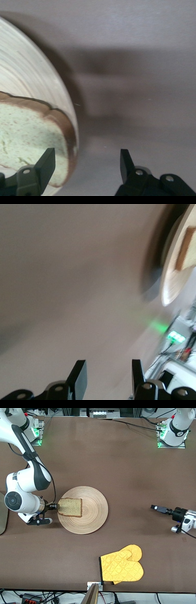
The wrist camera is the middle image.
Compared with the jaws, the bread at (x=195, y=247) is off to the right.
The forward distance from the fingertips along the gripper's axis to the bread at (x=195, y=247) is 0.296 meters.
